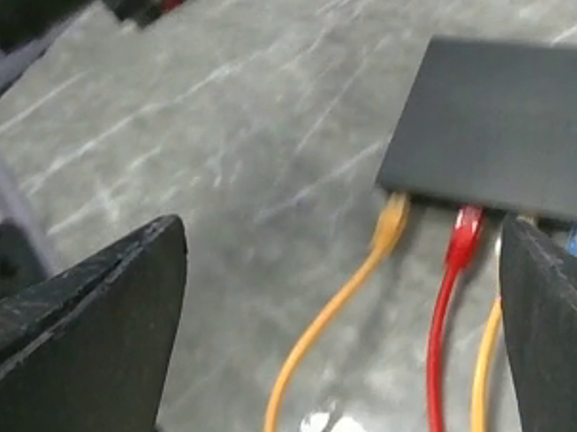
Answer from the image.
<question>Which is at less depth: point column 267, row 354 or point column 29, row 191?</question>
<answer>point column 267, row 354</answer>
<question>Can you tell how far point column 218, row 82 is from the camera (centimeters)? Just the number.</question>
<answer>54.5</answer>
<question>What distance separates point column 499, row 343 from the camera (centimeters)? Just the number.</question>
<answer>36.7</answer>
<question>Based on this photo, what's the distance between point column 216, row 195 and point column 499, row 343 (centimeters)? Just the number.</question>
<answer>21.5</answer>
<question>Tell me how far into the scene point column 438, row 0 sits, measured from the camera. I need it in centimeters. Just the number.</question>
<answer>47.6</answer>
